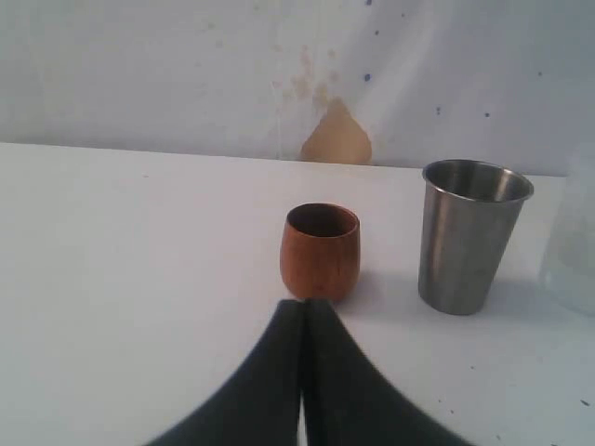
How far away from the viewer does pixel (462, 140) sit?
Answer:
27.1 in
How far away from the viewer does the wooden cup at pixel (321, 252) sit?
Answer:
14.7 in
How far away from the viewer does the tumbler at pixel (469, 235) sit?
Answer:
13.9 in
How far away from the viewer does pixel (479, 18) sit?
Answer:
23.8 in
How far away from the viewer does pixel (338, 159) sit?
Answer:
28.2 in
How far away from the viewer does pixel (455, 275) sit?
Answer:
14.9 in
